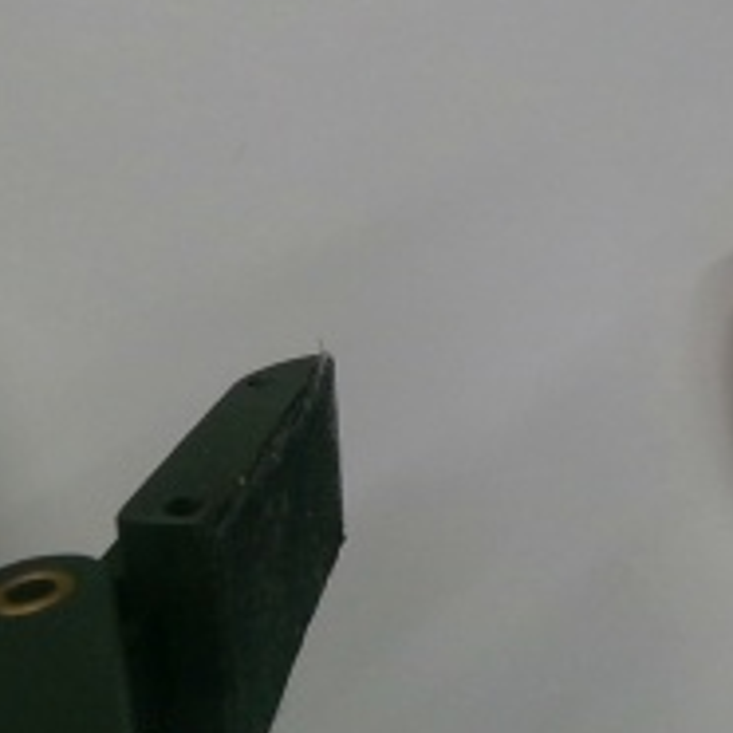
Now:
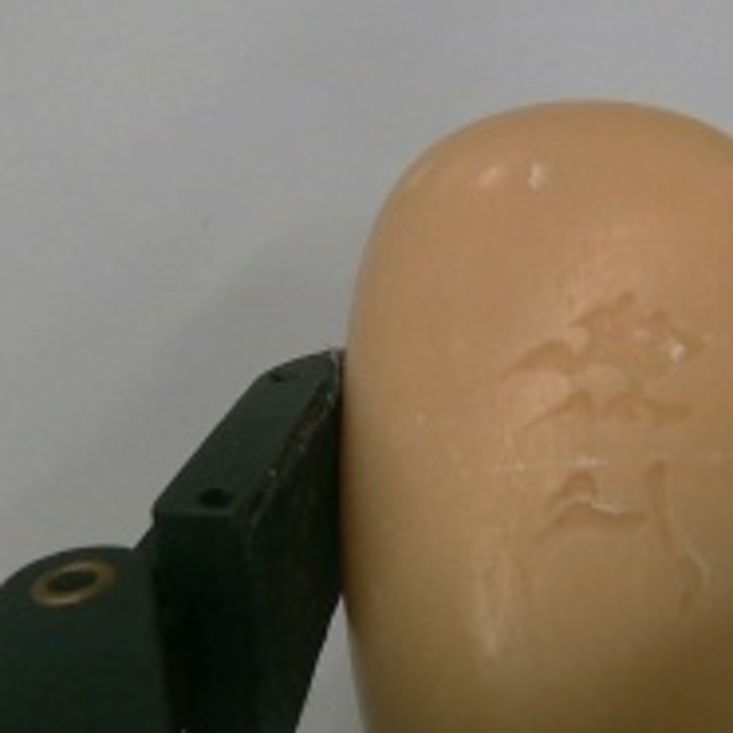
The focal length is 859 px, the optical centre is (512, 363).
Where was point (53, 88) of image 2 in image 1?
[413, 118]
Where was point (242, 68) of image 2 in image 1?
[555, 126]
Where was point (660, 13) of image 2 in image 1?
out of view
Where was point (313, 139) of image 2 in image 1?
[607, 180]
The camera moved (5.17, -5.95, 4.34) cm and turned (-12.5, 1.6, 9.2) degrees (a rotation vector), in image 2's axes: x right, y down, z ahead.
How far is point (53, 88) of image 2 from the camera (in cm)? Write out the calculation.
In image 1: (413, 118)
Lens distortion: small
Corrected for the turn = (413, 118) rotated by (12.5, -1.6, -9.2) degrees = (321, -79)
Disparity in x = 321 - 53 = 268 px
Pixels from centre = 321 - 512 = -191 px
Depth = (focal length × move right - pixels from centre × move ahead) / disparity = (859 × 5.17 - (-191) × 4.34) / 268 = (4441.03 - (-828.94)) / 268 = 5269.97 / 268 = 19.7 cm
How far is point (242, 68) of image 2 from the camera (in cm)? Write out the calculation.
In image 1: (555, 126)
Lens distortion: small
Corrected for the turn = (555, 126) rotated by (12.5, -1.6, -9.2) degrees = (476, -94)
Disparity in x = 476 - 242 = 234 px
Pixels from centre = 476 - 512 = -36 px
Depth = (focal length × move right - pixels from centre × move ahead) / disparity = (859 × 5.17 - (-36) × 4.34) / 234 = (4441.03 - (-156.24)) / 234 = 4597.27 / 234 = 19.6 cm
